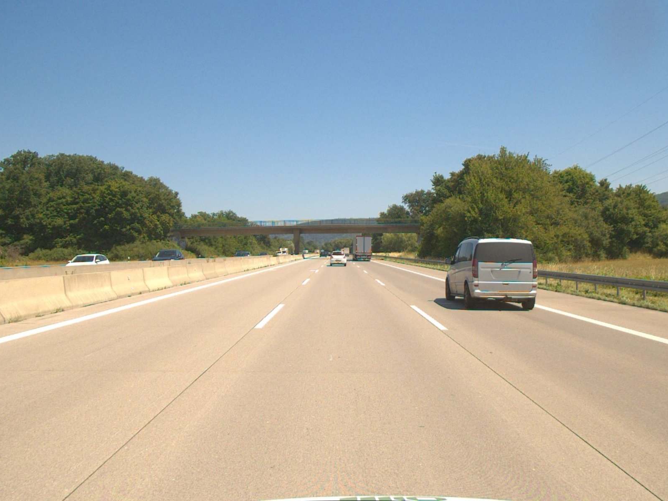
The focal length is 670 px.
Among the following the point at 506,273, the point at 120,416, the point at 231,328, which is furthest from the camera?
the point at 506,273

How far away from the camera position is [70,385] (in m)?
7.61

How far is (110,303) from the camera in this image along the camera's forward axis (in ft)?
62.1

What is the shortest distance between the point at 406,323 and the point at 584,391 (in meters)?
7.11

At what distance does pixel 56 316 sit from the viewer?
15352 mm

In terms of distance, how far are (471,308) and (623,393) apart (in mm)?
11096

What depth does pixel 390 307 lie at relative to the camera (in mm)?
18181

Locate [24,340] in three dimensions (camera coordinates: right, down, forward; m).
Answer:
(-5.19, 1.43, 11.50)

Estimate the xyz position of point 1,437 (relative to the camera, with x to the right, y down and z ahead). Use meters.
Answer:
(-2.68, 1.44, 5.55)

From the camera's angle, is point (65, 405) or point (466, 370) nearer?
point (65, 405)

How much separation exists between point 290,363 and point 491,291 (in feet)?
29.3

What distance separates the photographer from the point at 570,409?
257 inches

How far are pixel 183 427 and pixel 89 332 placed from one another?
7.54 metres

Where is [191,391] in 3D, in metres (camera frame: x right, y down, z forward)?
(-1.54, 1.45, 7.37)

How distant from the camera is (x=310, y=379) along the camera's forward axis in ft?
26.5

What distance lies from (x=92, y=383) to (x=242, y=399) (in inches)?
79.1

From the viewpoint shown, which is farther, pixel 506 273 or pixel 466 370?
pixel 506 273

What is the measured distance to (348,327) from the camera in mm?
13597

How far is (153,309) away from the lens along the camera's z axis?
17.6 meters

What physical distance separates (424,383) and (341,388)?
39.6 inches

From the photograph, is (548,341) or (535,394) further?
(548,341)

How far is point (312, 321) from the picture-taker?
14685 mm

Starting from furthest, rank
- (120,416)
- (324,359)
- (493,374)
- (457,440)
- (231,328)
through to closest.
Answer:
(231,328) → (324,359) → (493,374) → (120,416) → (457,440)
